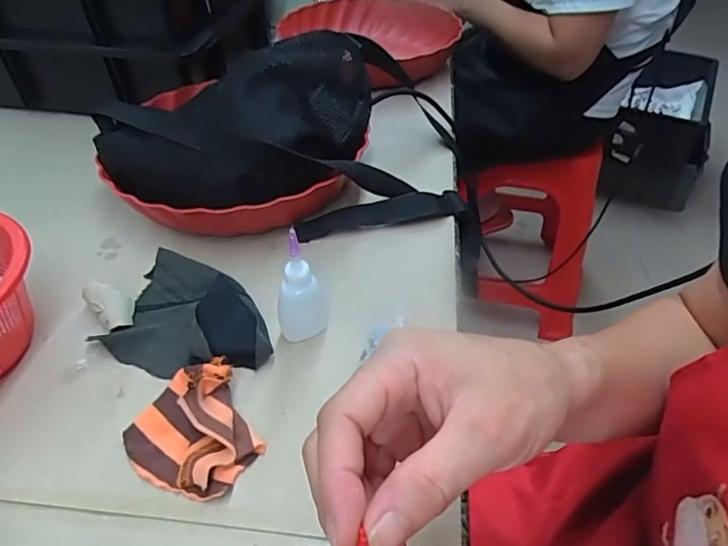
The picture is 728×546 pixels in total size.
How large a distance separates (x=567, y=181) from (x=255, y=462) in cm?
89.5

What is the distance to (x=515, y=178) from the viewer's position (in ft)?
3.25

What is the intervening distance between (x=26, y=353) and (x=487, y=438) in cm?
33.7

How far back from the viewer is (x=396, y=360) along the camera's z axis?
19.7 centimetres

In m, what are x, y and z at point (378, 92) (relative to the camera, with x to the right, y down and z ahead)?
(0.017, -0.220, 0.635)

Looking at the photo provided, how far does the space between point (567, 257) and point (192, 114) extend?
34.33 inches

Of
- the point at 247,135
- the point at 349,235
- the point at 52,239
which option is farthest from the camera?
the point at 52,239

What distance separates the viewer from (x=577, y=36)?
748 millimetres

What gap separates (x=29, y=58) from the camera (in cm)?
56.4

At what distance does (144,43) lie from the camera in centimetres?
51.7

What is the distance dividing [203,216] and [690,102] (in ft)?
6.00

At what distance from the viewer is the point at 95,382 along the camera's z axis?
0.35 metres

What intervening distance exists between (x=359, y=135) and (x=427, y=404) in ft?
1.08

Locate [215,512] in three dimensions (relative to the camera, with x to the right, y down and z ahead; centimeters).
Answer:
(-8.1, 13.1, 28.5)

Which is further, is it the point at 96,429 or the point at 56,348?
the point at 56,348

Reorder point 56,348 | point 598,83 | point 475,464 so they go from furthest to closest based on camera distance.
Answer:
point 598,83 → point 56,348 → point 475,464

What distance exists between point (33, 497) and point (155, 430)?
7.0 centimetres

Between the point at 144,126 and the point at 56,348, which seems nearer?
the point at 56,348

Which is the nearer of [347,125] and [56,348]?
[56,348]

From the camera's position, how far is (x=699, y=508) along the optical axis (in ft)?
0.73

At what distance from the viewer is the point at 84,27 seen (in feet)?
1.75

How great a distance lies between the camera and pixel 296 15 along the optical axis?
74.4 centimetres

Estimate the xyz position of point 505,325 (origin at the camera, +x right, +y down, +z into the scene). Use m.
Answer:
(0.340, 0.127, 1.248)
